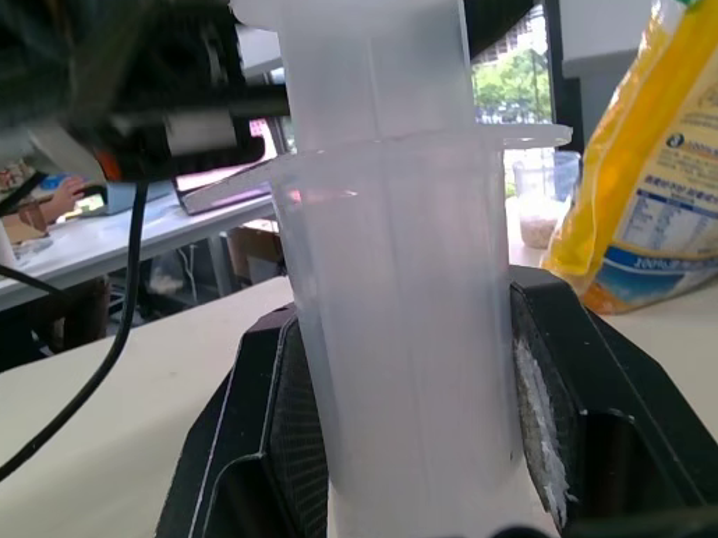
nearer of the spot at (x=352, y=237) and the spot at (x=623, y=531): The spot at (x=623, y=531)
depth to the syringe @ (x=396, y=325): 80 millimetres
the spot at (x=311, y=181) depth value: 77 millimetres
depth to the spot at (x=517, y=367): 84 millimetres
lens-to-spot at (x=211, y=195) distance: 83 millimetres
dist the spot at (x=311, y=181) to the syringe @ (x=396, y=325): 24 millimetres
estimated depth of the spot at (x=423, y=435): 83 millimetres
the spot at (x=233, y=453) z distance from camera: 61 millimetres
